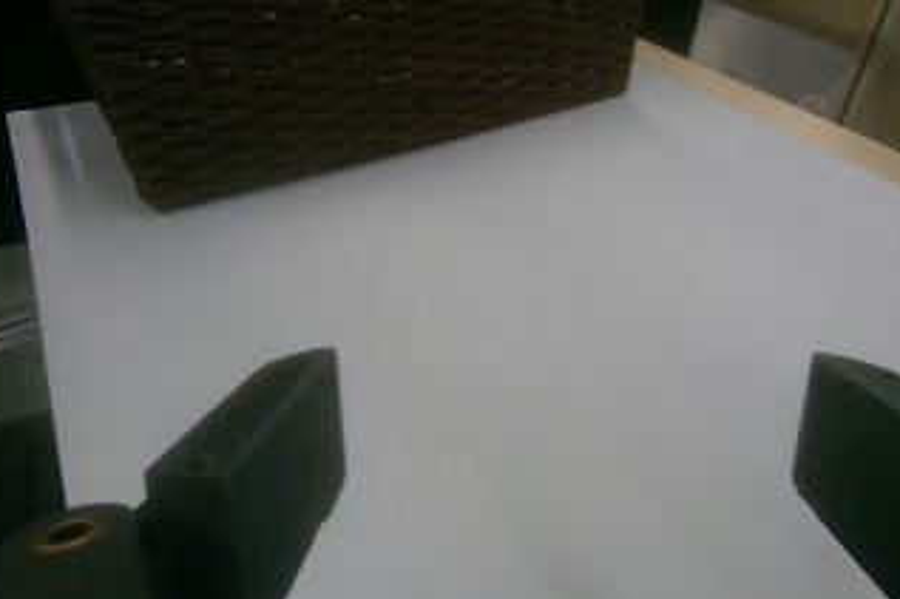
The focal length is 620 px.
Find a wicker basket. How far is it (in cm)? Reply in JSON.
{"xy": [259, 92], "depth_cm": 36.0}
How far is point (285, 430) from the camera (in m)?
0.08
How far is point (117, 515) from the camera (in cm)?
6.4
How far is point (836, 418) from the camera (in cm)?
9.1
